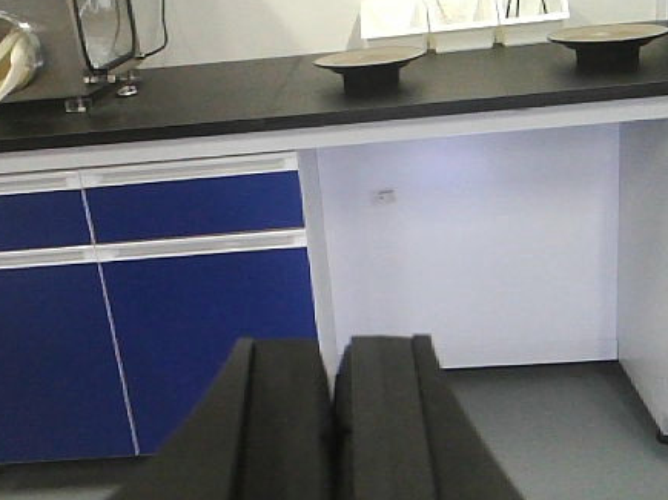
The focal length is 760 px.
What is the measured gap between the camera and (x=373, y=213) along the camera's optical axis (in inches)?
68.33

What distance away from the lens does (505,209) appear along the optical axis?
171.3 cm

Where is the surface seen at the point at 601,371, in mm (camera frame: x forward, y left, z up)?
(1833, -633, -288)

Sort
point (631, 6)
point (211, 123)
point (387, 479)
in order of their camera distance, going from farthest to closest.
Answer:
point (631, 6) > point (211, 123) > point (387, 479)

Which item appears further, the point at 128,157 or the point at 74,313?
the point at 74,313

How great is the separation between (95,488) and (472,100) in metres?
1.089

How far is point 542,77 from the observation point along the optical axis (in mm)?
1357

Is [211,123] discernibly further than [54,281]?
No

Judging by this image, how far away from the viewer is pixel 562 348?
6.020ft

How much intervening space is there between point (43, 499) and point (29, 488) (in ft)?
0.183

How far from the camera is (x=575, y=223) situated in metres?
1.717

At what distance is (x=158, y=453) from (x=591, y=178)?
1.705 metres

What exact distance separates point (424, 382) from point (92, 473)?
1.694 metres

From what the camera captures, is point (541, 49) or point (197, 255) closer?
point (197, 255)

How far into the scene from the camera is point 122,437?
1.550 metres

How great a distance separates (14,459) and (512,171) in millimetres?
1211

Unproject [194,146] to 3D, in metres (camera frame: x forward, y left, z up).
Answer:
(1.311, 0.244, 0.181)

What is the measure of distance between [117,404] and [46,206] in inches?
16.51

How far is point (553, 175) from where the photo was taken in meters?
1.679

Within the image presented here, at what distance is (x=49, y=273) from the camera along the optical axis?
1.427 meters

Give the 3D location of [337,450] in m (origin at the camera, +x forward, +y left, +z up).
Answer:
(0.091, 0.000, -0.024)

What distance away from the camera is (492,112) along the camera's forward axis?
126.3cm

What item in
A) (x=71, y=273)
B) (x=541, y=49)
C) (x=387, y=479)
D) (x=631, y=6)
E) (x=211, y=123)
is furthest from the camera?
(x=631, y=6)
